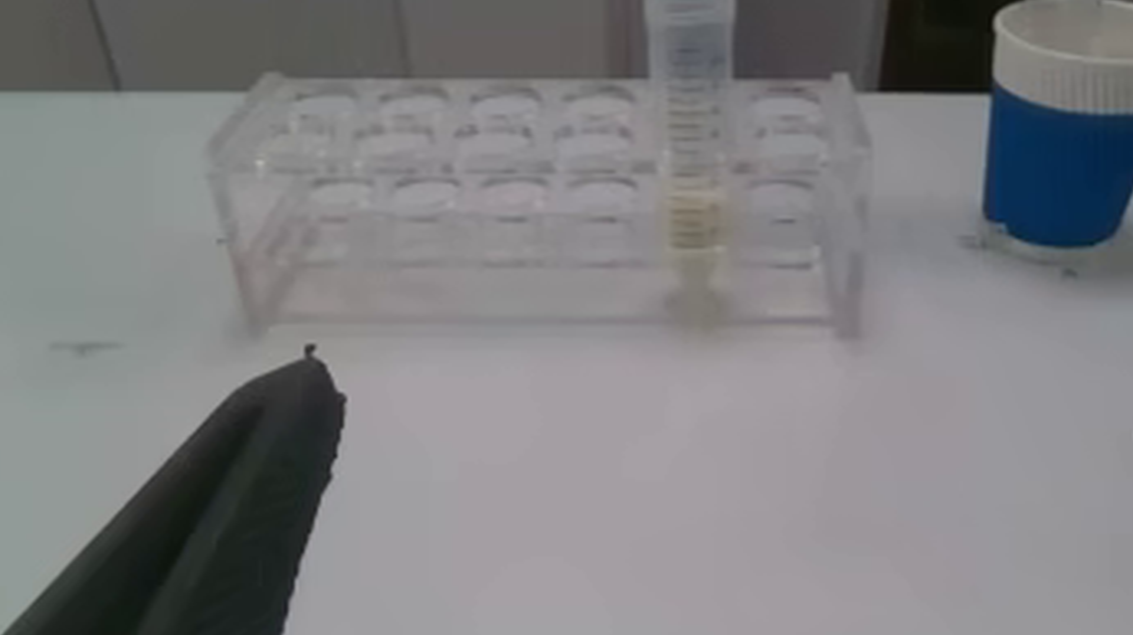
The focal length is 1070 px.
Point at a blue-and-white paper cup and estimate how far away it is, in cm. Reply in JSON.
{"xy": [1114, 96], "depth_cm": 40.2}
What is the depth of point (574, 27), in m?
1.112
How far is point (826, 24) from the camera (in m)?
1.216
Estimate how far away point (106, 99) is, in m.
0.596
